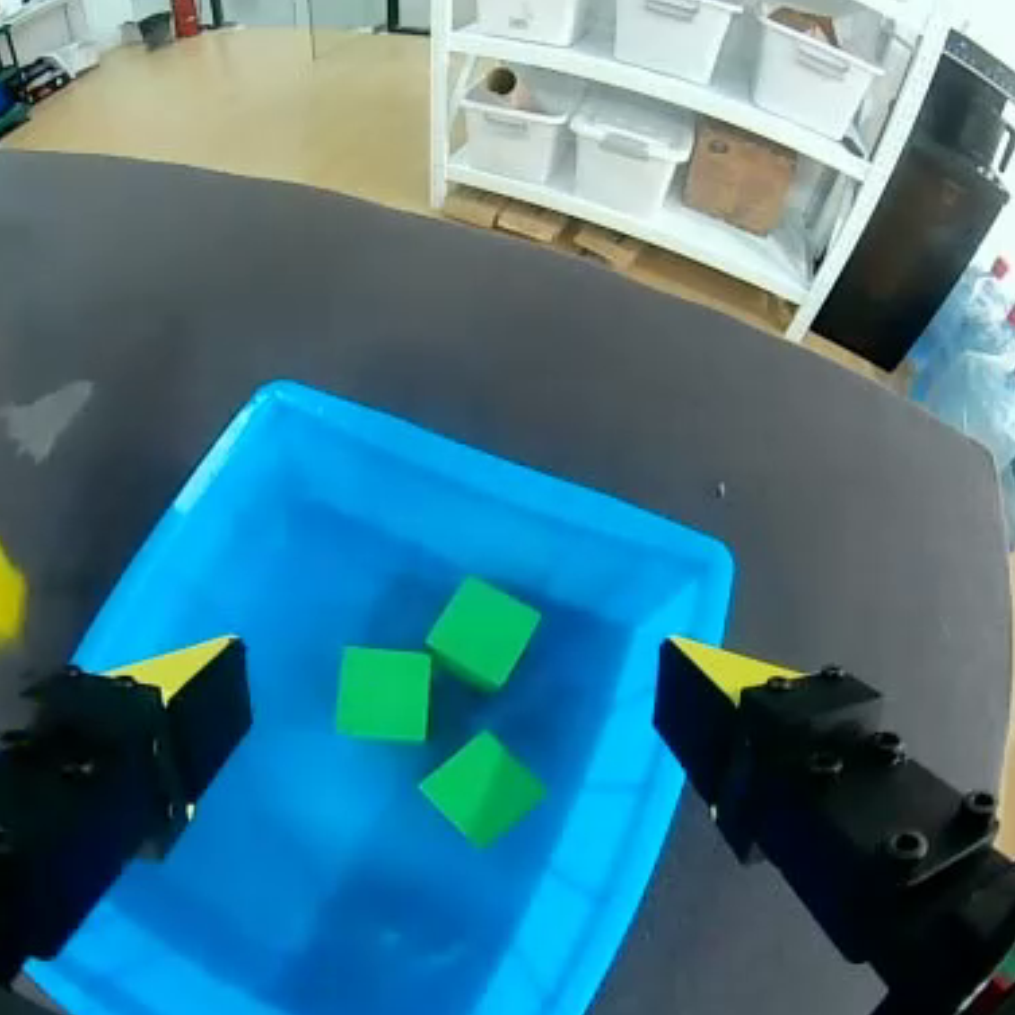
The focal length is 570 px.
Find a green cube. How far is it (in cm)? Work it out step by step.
Position in the image: (483, 634)
Edge pixels: (441, 612), (518, 656)
Size in the image = √((518 − 441)² + (656 − 612)²) = 89 px
Actual size ≈ 3.0 cm
Depth = focal length × actual size ÷ size in the image = 570 × 3.0 ÷ 89 = 19.2 cm
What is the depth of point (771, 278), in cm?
128.6
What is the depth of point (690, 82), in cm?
103.4
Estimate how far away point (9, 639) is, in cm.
19.4
